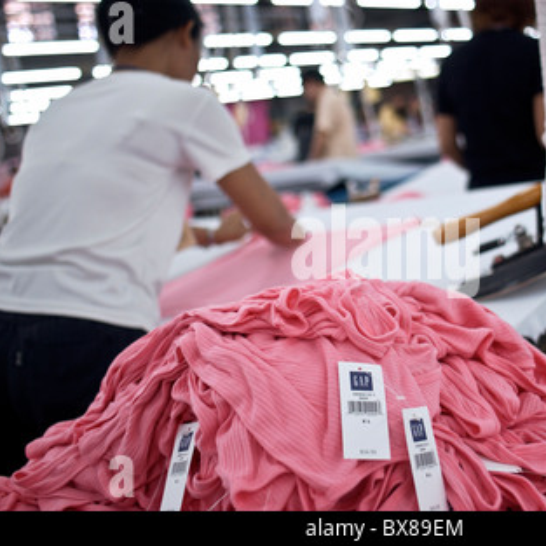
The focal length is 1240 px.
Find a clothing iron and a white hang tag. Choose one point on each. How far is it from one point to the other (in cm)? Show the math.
Clothing iron: at (525, 253), depth ≈ 180.8 cm
White hang tag: at (424, 459), depth ≈ 128.6 cm
Difference in the image plane ≈ 27.5 cm
Depth difference = 180.8 − 128.6 = 52.2 cm
Straight-line distance = √(difference in the image plane² + depth difference²) = √(27.5² + 52.2²) = 59.0 cm
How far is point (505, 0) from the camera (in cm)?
257.3
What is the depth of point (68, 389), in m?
1.709
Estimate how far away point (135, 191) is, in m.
1.798
